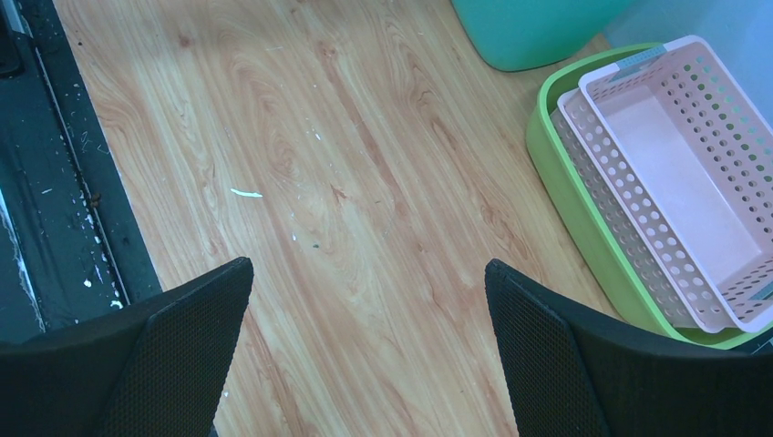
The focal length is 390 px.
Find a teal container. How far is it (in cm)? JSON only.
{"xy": [527, 34], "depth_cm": 47.5}
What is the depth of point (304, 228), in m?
0.428
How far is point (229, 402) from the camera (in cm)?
36.4
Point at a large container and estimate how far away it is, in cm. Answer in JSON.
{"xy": [629, 296], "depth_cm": 42.1}
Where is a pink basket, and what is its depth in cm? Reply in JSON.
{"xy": [669, 127], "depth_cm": 52.4}
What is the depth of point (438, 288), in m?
0.439
